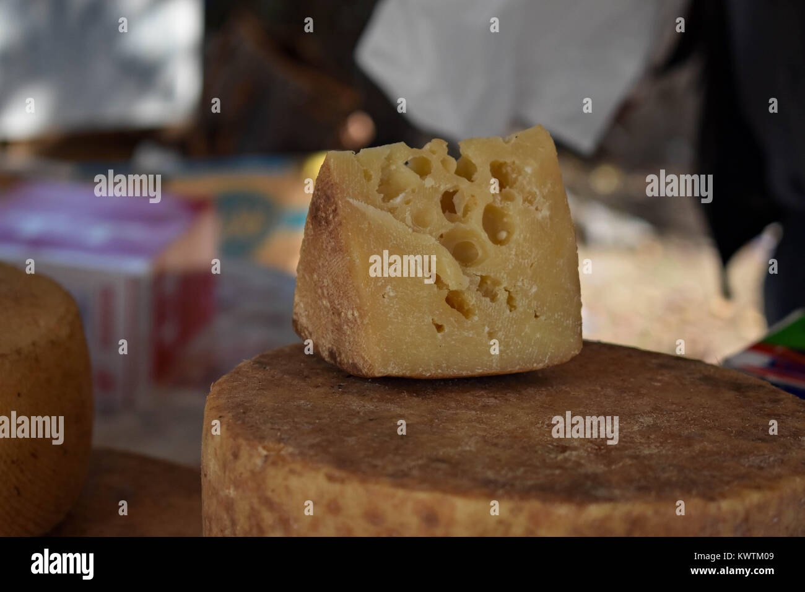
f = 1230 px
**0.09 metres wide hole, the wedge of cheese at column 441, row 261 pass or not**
No

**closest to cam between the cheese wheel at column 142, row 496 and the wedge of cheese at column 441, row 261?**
The wedge of cheese

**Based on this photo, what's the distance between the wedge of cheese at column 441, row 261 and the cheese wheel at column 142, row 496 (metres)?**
0.239 metres

